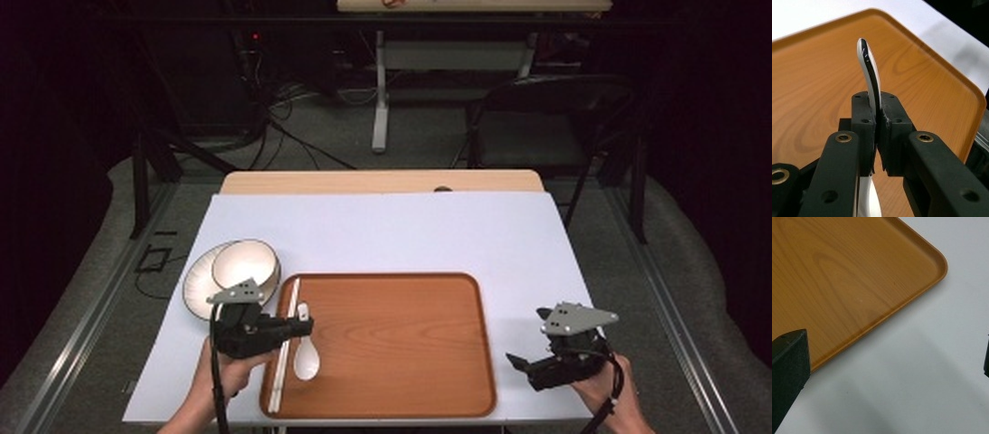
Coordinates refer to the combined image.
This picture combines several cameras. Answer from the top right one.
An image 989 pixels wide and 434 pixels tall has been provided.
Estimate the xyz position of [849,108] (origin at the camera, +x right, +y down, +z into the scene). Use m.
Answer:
(-0.037, -0.001, 0.226)

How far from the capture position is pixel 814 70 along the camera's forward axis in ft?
0.77

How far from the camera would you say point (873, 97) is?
0.313 feet

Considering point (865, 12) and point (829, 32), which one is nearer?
point (829, 32)

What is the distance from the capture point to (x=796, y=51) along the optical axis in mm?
239

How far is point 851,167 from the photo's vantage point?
0.06 metres

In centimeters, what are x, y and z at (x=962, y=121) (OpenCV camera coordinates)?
(12.1, 2.0, 30.8)

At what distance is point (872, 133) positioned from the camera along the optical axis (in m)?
0.09

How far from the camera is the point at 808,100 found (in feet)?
0.68

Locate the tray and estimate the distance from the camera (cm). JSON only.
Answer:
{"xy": [781, 90], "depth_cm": 20.1}

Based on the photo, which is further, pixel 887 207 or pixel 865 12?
pixel 865 12

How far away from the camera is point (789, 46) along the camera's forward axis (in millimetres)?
238

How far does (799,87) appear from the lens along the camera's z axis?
21.3 centimetres

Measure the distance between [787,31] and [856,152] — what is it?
0.26 meters

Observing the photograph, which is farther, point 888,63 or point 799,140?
point 888,63

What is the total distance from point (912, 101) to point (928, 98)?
0.110 ft

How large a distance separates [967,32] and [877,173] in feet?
1.75

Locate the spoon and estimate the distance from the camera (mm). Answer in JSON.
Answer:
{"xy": [870, 77], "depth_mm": 93}

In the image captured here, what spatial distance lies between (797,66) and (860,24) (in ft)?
0.50
